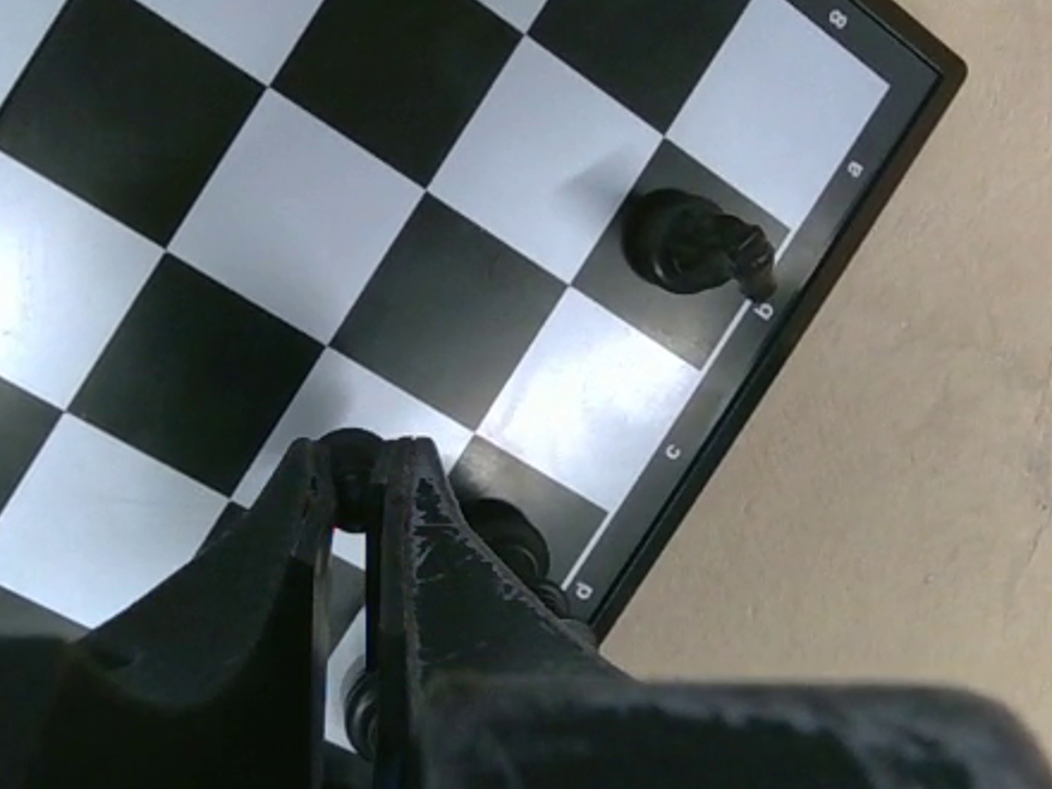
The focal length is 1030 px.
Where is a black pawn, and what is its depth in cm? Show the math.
Location: (699, 249)
Edges: (625, 235), (772, 252)
Size in the image = √((772 - 625)² + (252 - 235)²) = 148 px
Actual size ≈ 2.7 cm
Depth = focal length × actual size / size in the image = 1030 × 2.7 / 148 = 18.8 cm
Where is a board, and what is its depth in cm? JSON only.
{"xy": [58, 77], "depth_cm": 16.1}
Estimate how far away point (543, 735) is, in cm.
3.1
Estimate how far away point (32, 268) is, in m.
0.17
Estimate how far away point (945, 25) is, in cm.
21.1
